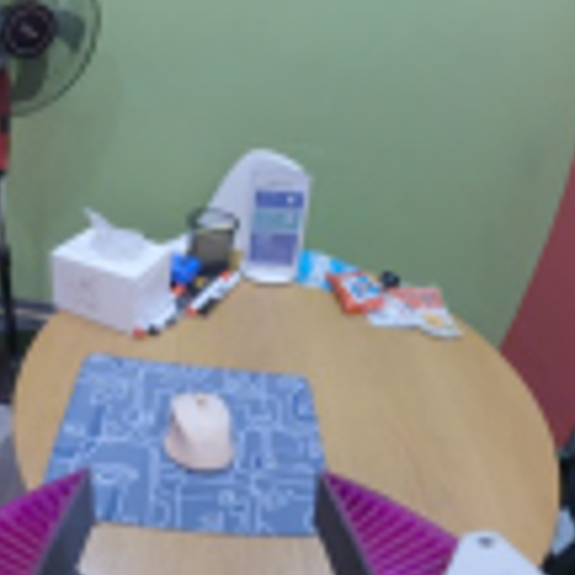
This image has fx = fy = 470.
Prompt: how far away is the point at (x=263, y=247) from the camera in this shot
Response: about 0.82 m

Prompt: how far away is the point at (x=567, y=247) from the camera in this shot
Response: about 1.67 m

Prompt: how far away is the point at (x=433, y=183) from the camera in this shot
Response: about 1.64 m

